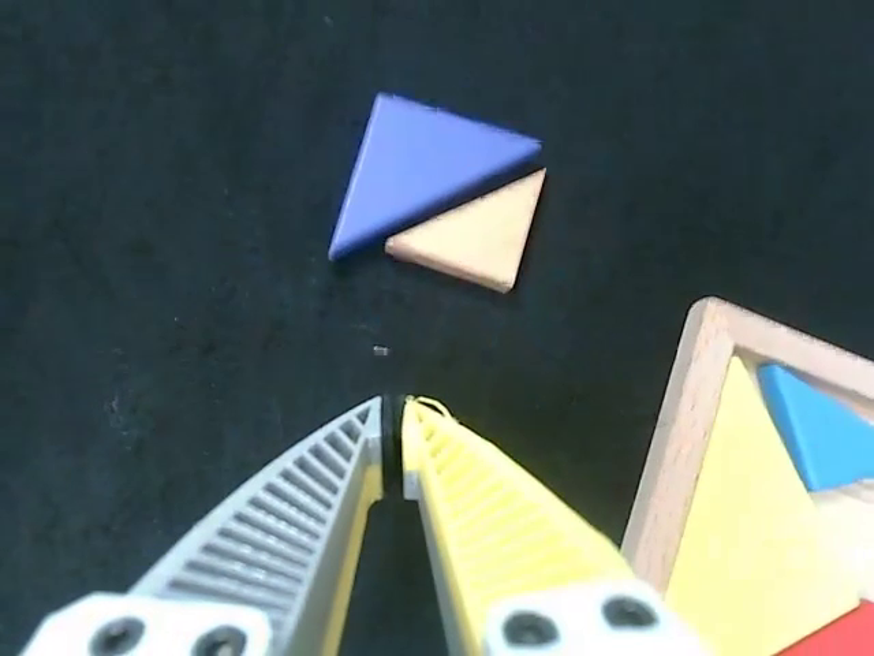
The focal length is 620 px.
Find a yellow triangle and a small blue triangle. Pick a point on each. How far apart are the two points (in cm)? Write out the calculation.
Yellow triangle: at (474, 242), depth ~ 16.8 cm
Small blue triangle: at (826, 438), depth ~ 16.7 cm
Offset across the image ~ 10.8 cm
Depth offset = 16.8 - 16.7 = 0.1 cm
Distance = sqrt(offset across the image**2 + depth offset**2) = sqrt(10.8**2 + 0.1**2) = 10.8 cm
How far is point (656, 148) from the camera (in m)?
0.187
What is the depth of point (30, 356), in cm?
15.4
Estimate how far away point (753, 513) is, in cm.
16.0
